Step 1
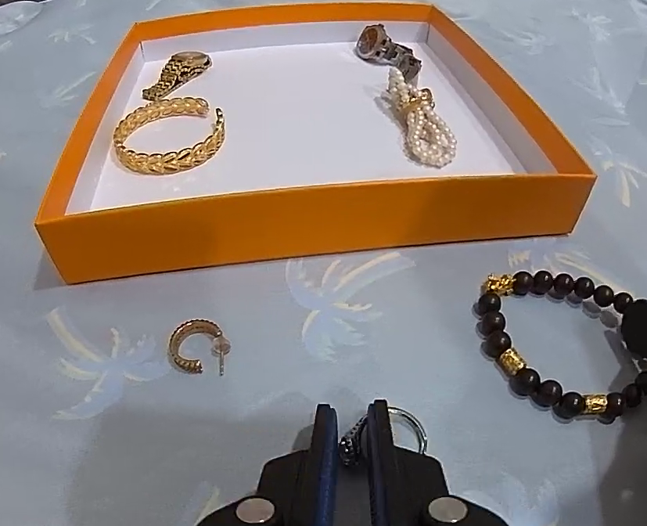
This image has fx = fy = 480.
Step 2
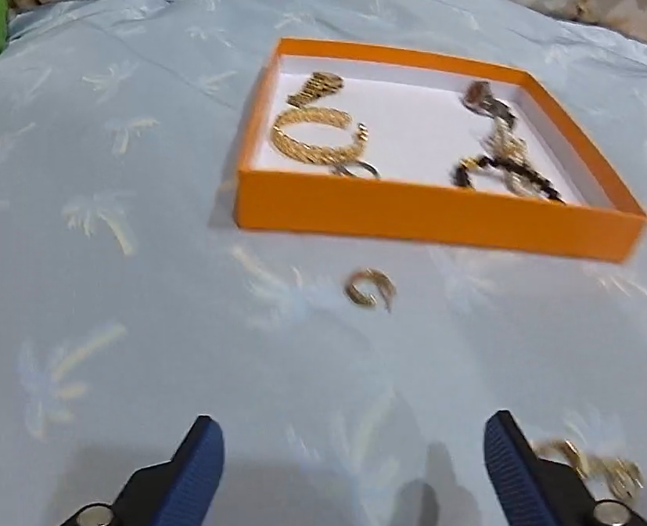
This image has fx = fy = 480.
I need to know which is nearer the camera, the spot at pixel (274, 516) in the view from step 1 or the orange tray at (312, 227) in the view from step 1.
The spot at pixel (274, 516) in the view from step 1.
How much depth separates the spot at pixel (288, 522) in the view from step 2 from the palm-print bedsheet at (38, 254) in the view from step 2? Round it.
7 centimeters.
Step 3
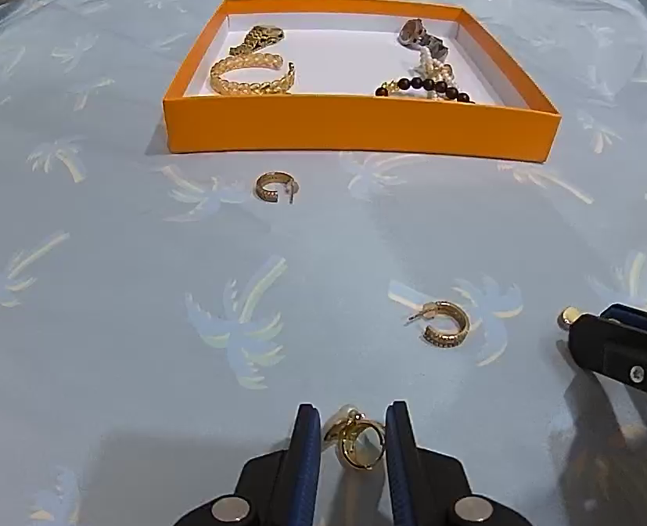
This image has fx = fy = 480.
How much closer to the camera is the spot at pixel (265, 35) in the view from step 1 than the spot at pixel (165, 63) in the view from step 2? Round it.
5 centimeters.
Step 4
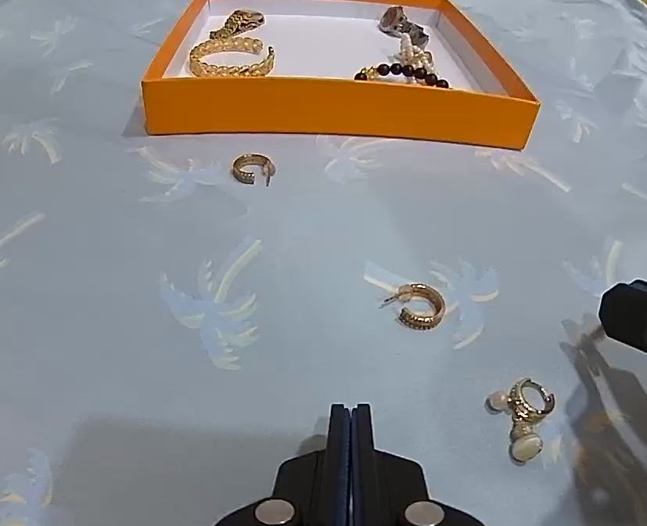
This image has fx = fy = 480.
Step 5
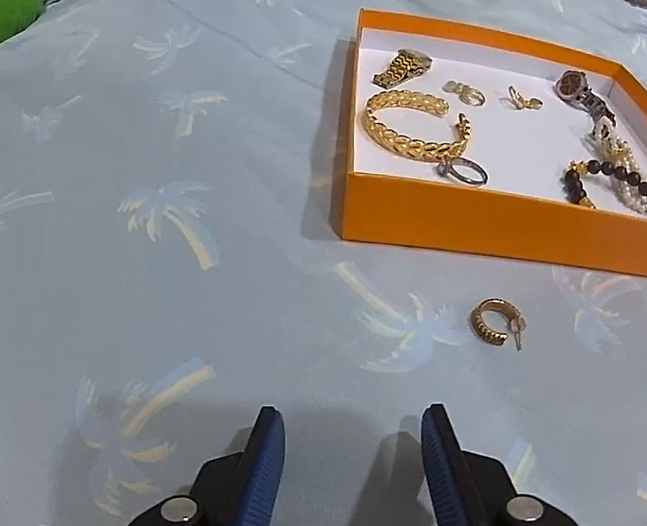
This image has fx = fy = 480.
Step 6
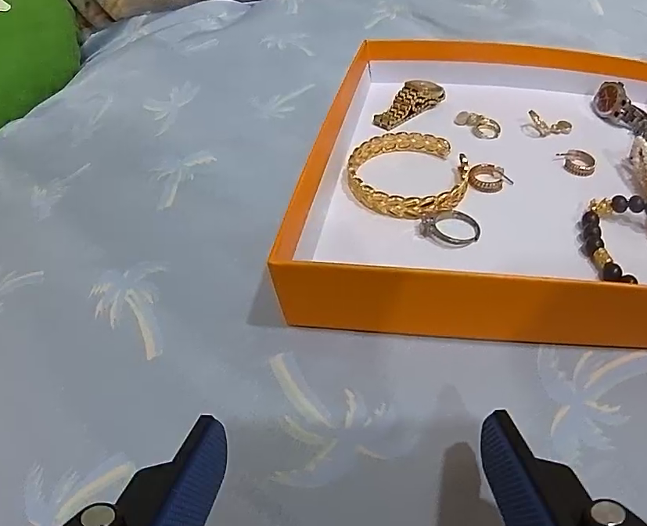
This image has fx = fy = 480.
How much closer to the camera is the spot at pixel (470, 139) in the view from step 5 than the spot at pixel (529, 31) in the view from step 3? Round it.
16 centimeters.
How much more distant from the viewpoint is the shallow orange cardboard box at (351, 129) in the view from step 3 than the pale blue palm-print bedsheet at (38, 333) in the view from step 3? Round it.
8 centimeters.
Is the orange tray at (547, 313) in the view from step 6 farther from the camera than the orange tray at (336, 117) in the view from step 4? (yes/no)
No.
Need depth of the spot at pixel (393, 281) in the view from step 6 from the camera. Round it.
14 centimeters.
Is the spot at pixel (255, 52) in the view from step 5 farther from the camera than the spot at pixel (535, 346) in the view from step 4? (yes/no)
Yes.
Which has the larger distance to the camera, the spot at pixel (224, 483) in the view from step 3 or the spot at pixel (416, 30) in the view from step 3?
The spot at pixel (416, 30) in the view from step 3.
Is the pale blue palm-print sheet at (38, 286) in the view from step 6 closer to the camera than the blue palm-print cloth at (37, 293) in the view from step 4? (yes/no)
No.
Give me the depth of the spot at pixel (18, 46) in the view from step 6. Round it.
39 centimeters.
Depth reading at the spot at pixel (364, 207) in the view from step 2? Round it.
21 centimeters.
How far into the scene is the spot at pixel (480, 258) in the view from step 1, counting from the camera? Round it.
17 centimeters.
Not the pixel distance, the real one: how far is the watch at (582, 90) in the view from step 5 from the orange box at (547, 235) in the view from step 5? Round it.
18 centimeters.
